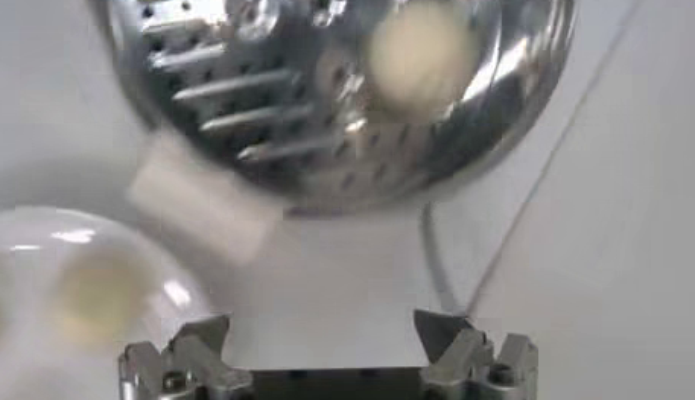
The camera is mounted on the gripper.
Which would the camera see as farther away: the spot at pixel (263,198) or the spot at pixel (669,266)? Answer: the spot at pixel (669,266)
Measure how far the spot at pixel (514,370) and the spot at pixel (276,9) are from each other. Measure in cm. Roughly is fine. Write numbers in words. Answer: twenty-six centimetres
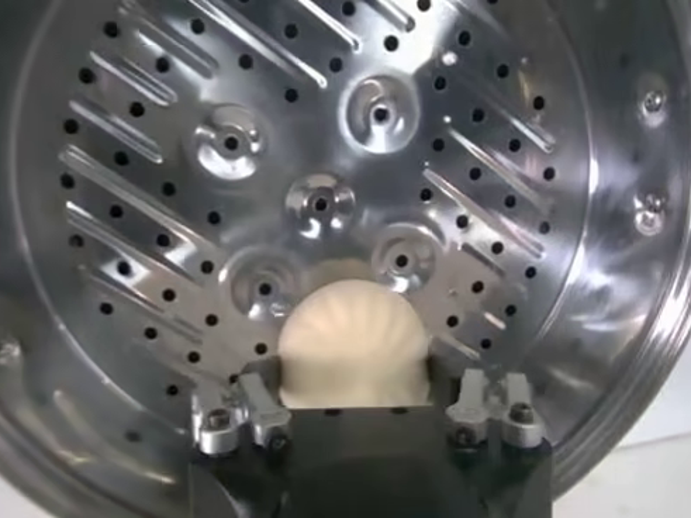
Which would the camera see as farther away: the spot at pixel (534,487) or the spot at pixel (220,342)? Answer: the spot at pixel (220,342)
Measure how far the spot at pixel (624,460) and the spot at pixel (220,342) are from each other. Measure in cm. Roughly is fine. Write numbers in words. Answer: forty-two centimetres
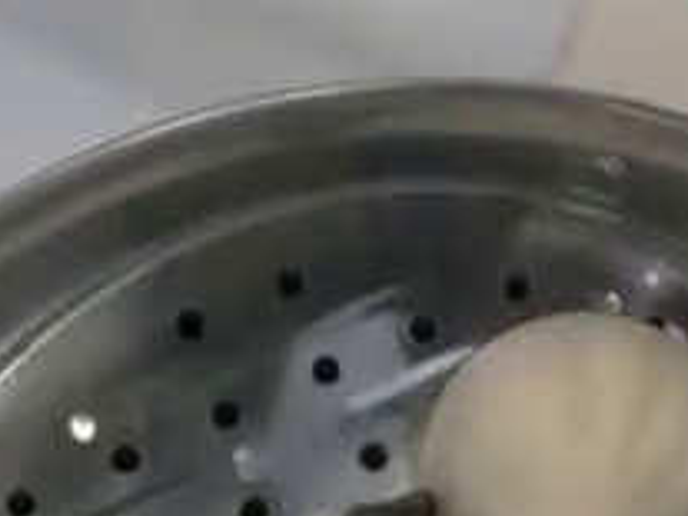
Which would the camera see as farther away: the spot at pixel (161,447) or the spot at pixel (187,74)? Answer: the spot at pixel (187,74)
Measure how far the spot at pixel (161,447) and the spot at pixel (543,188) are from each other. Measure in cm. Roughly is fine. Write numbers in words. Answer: eleven centimetres
